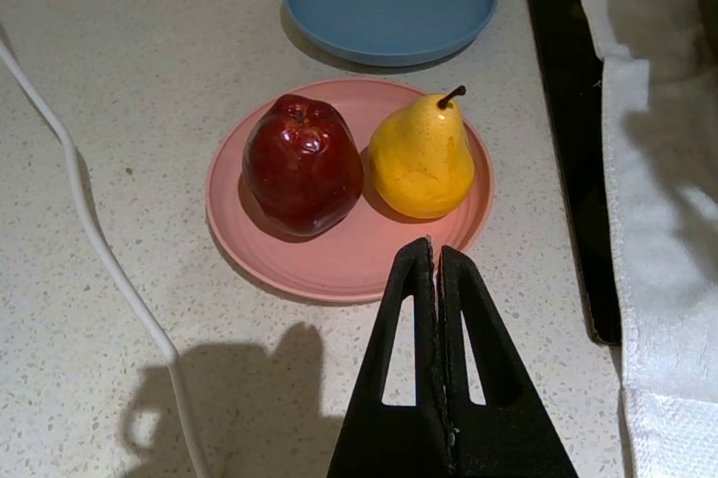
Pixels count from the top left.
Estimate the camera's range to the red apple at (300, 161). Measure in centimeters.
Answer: 27.0cm
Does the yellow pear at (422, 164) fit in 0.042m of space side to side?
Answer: No
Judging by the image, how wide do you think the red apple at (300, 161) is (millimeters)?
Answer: 65mm
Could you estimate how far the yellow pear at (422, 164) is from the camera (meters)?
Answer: 0.291m
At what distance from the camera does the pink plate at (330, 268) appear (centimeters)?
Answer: 31.7cm
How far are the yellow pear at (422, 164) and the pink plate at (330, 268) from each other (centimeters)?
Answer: 8.6cm
